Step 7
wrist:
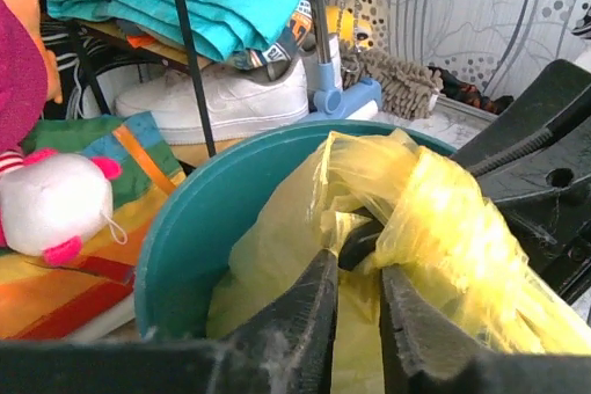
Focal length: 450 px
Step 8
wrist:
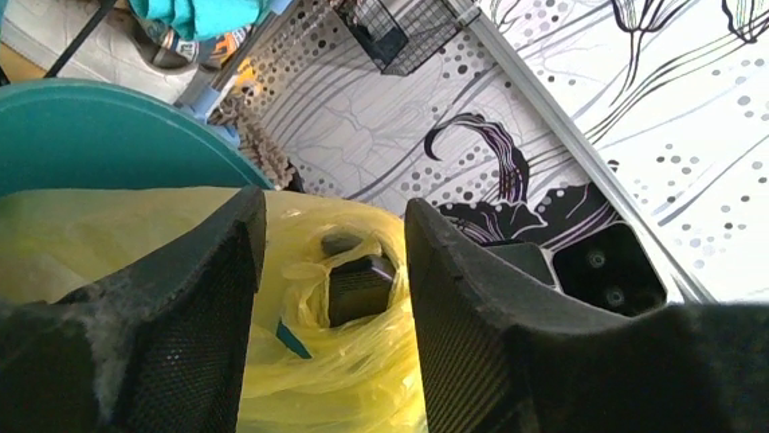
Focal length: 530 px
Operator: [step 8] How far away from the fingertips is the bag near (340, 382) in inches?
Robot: Around 2.2 inches.
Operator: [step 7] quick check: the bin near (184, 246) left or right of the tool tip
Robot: Left.
